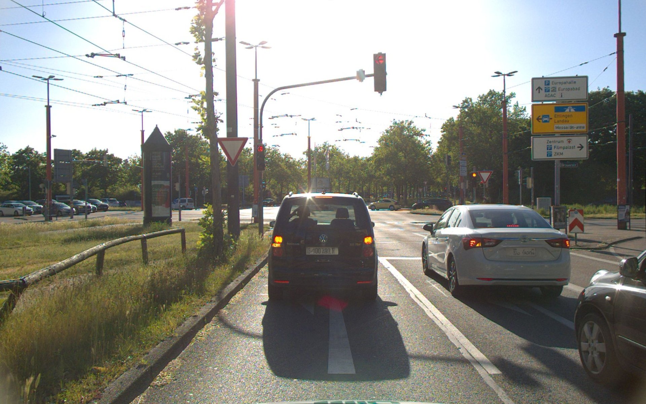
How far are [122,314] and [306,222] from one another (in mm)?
4448

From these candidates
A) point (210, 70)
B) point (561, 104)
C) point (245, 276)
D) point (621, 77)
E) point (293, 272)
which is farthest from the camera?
point (621, 77)

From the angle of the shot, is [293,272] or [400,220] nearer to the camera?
[293,272]

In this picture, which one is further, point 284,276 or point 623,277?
point 284,276

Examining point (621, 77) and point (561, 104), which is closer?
point (561, 104)

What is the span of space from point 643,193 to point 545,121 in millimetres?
53417

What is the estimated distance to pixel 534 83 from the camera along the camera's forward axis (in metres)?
22.4

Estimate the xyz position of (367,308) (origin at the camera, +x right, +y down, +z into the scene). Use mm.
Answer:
(558, 1495, 7733)

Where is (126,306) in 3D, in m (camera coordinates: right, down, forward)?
(-2.27, 1.15, 6.08)

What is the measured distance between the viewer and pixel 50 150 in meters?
50.3

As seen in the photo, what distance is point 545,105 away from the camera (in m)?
22.4

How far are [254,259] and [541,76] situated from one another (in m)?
15.7

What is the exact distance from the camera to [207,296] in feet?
25.2

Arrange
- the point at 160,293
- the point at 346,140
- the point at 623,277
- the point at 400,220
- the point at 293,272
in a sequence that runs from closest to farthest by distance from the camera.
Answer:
the point at 623,277 → the point at 160,293 → the point at 293,272 → the point at 346,140 → the point at 400,220

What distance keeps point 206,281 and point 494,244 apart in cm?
457

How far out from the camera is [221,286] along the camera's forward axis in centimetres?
871

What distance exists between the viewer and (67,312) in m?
4.77

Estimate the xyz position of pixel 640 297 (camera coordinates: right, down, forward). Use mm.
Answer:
(2437, 736, 4238)

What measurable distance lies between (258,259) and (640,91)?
66.1 meters

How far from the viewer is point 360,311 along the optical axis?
25.0 feet

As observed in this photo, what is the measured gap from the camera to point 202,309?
6972 mm

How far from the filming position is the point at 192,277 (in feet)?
29.4

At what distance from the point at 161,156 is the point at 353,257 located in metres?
24.1
